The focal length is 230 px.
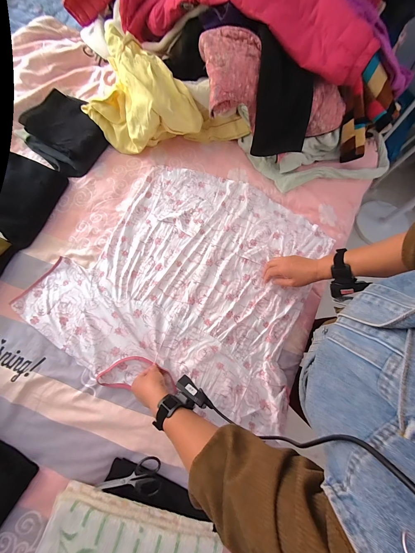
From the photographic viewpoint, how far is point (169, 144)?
2.502ft

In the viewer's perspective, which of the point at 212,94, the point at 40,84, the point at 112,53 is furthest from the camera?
the point at 40,84

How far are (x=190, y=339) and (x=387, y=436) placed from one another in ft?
1.44

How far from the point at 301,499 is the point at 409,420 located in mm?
129

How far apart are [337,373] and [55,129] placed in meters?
0.91

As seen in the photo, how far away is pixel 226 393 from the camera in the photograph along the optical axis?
547 mm

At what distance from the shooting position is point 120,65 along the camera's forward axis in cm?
61.9

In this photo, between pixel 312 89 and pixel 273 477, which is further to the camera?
pixel 312 89

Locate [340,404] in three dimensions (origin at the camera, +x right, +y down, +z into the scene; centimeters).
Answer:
(14.6, 14.0, 25.3)

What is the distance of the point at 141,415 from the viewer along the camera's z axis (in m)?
0.52

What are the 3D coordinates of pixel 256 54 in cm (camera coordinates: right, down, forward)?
(11.4, -51.8, 54.1)

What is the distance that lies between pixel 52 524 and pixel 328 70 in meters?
1.10

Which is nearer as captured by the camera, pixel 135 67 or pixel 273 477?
pixel 273 477

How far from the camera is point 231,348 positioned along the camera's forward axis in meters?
0.58

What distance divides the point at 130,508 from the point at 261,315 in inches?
18.81

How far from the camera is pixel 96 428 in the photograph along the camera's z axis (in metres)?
0.51

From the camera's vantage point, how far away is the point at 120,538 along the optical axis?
1.337 feet

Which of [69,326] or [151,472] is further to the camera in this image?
[69,326]

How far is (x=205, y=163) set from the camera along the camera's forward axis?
2.387 ft

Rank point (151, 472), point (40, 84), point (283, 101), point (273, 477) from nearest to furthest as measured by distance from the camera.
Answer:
point (273, 477) < point (151, 472) < point (283, 101) < point (40, 84)

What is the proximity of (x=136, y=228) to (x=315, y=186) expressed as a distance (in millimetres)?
559

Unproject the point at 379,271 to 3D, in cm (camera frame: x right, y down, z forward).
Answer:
(33.0, -0.9, 44.5)

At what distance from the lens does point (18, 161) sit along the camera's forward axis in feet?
2.07
